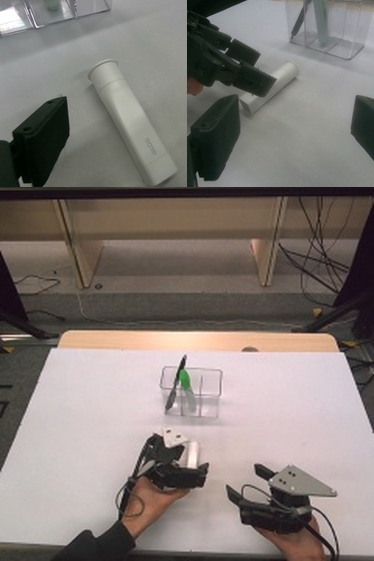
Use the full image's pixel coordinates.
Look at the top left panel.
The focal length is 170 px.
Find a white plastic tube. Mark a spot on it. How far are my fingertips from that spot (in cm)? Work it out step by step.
Where the fingertips would meet: at (133, 104), depth ≈ 11.4 cm
White plastic tube: at (129, 117), depth ≈ 11.1 cm
Ahead = object depth - fingertip depth = 11.1 - 11.4 = -0.3 cm
Right of the fingertips ≈ -0.3 cm
Down from the fingertips ≈ 0.8 cm
Distance = √(ahead² + right² + down²) = √((-0.3)² + (-0.3)² + 0.8²) = 0.9 cm
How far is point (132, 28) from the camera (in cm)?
18.2
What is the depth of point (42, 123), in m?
0.069
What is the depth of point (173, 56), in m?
0.170
